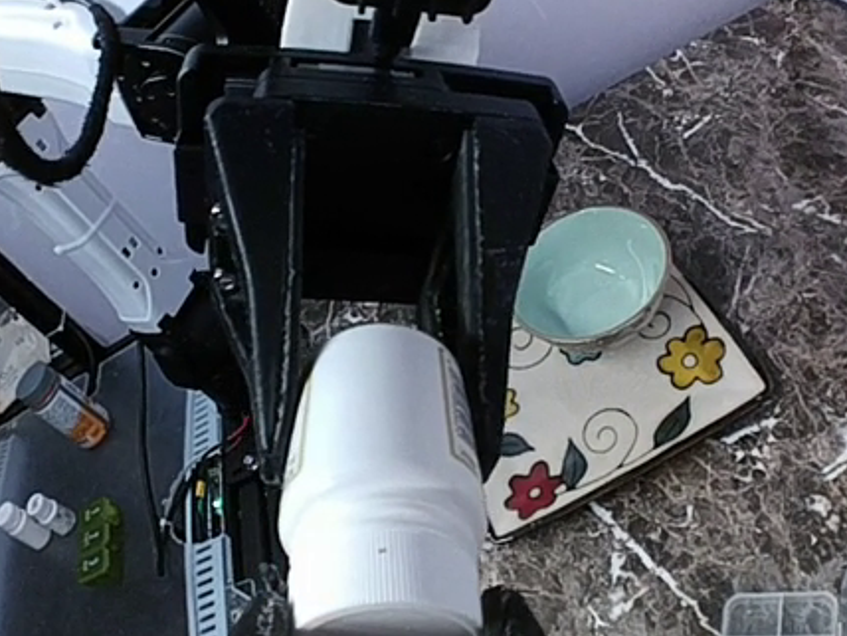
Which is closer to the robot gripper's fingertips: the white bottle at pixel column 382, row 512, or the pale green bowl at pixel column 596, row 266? the white bottle
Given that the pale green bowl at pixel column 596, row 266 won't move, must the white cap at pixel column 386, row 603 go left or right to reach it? right
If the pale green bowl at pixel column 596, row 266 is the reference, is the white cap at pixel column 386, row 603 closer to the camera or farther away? closer
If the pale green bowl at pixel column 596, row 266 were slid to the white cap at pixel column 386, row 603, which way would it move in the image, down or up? down
